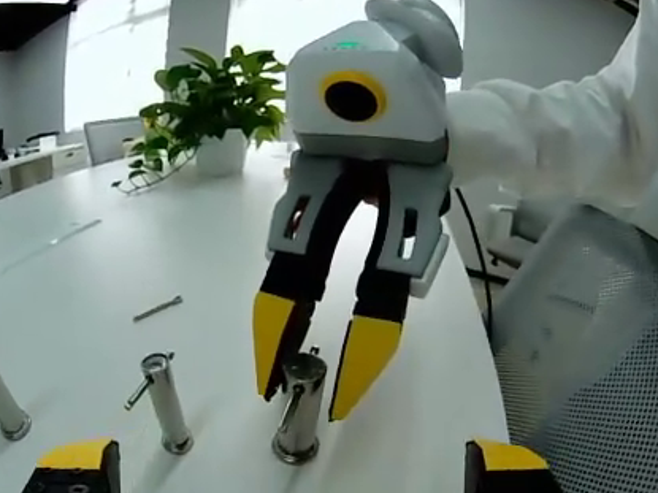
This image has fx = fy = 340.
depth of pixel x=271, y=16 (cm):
218.3
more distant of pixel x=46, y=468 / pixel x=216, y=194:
pixel x=216, y=194
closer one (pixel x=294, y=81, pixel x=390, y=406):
pixel x=294, y=81
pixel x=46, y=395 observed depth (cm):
14.9
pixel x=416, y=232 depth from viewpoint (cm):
15.1
